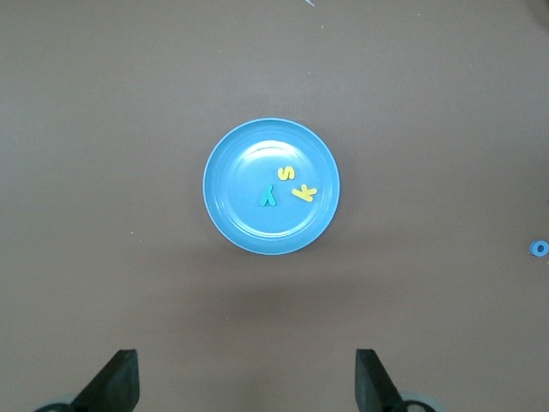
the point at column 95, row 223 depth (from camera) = 0.567 metres
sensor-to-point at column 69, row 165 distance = 0.558 metres
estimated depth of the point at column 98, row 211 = 0.565 metres
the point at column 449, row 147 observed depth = 0.547 metres
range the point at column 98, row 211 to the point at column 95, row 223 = 0.019 metres
